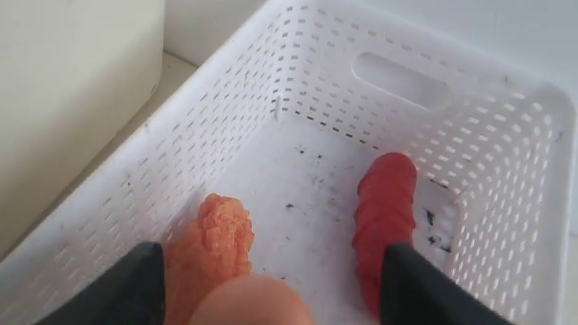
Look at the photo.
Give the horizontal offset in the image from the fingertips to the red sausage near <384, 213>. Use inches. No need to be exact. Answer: About 2 in to the right.
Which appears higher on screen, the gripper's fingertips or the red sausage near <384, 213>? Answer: The red sausage near <384, 213> is higher in the picture.
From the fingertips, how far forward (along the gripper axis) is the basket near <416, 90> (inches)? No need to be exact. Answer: Something like 5 in.
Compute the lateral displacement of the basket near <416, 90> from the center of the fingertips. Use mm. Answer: About 76 mm to the right, I think.
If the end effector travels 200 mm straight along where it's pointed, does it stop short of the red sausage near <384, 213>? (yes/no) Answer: no
